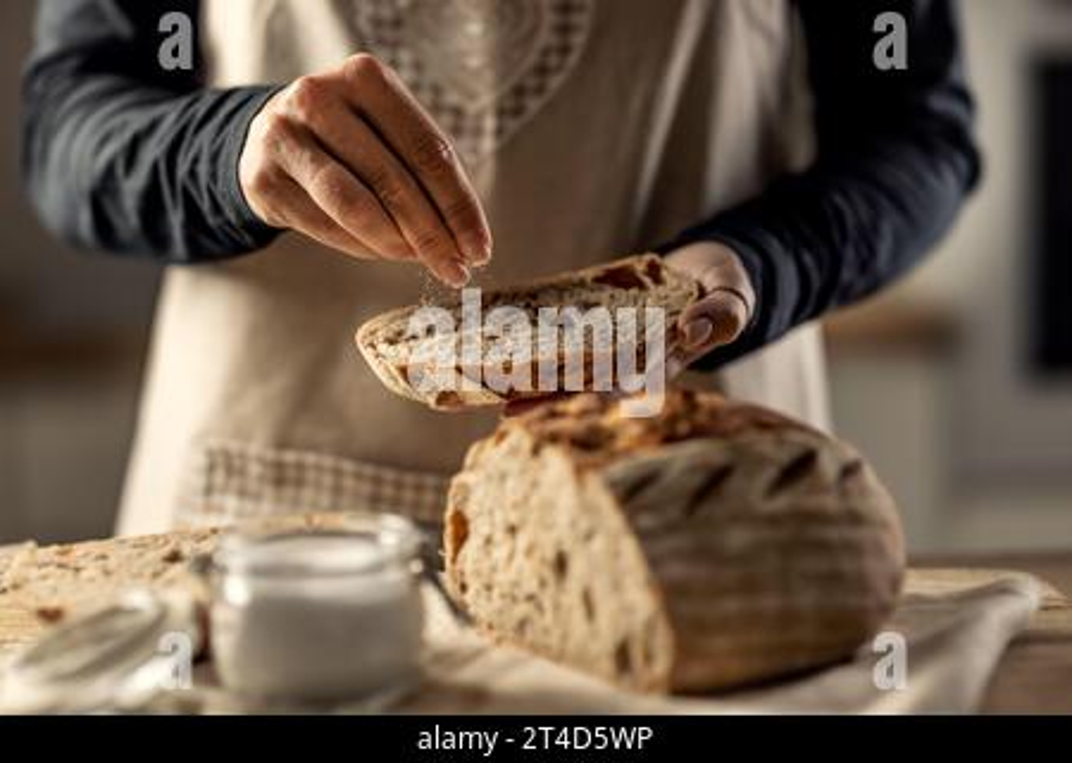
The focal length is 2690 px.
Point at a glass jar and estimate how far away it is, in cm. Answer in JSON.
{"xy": [318, 611], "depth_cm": 102.6}
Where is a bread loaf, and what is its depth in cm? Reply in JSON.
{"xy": [670, 544], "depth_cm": 105.8}
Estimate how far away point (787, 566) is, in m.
1.07
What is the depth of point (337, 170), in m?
1.19
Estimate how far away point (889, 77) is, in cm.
151.0
